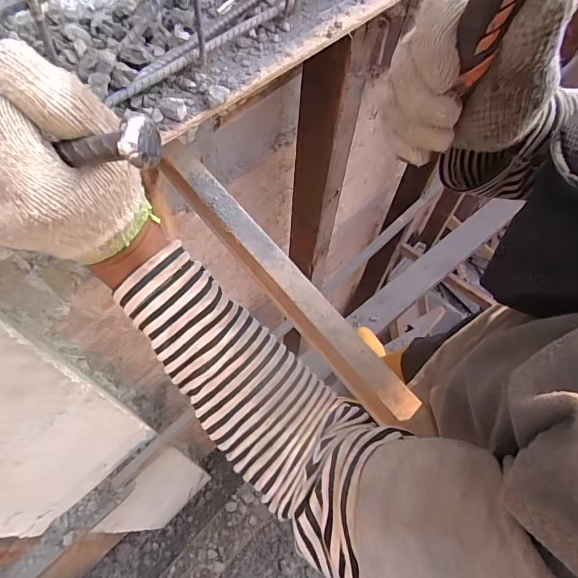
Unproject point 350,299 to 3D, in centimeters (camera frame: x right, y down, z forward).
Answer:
(34.6, 6.0, 245.9)

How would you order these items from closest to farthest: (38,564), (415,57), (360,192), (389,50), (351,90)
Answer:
(415,57) < (351,90) < (389,50) < (38,564) < (360,192)

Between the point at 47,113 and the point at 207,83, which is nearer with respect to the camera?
the point at 47,113

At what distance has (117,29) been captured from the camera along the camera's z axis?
508 mm

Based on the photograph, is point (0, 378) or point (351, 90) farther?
point (351, 90)

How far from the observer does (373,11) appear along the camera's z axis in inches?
24.57

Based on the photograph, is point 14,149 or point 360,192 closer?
point 14,149

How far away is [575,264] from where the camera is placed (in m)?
0.238

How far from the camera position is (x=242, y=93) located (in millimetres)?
536

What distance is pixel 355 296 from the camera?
8.129 feet

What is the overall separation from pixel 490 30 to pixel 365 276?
2222 millimetres

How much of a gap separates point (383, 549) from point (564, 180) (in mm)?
229

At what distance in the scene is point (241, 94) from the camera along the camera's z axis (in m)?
0.535

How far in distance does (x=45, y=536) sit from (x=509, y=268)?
4.826 feet

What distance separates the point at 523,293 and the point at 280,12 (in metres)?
0.491

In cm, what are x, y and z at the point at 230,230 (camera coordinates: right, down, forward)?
(-8.0, -8.0, 59.1)

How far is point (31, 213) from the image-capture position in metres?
0.203

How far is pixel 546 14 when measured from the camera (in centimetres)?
20.4

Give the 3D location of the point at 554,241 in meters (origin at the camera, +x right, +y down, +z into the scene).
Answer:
(0.156, -0.028, 0.254)

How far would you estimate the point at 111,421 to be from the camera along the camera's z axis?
1132mm

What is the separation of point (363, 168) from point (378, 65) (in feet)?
1.443

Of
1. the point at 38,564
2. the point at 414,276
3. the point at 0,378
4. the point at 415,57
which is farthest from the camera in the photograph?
the point at 414,276

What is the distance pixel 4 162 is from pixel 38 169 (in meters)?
0.013
